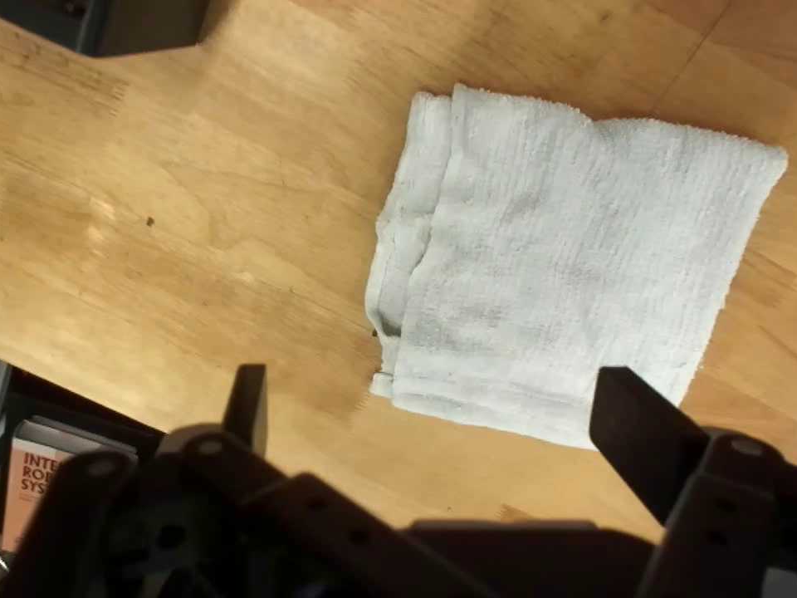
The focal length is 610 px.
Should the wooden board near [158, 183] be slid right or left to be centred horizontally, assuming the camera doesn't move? right
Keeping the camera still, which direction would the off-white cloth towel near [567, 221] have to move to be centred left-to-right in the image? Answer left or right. left
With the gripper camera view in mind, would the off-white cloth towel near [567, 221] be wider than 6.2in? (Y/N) Y
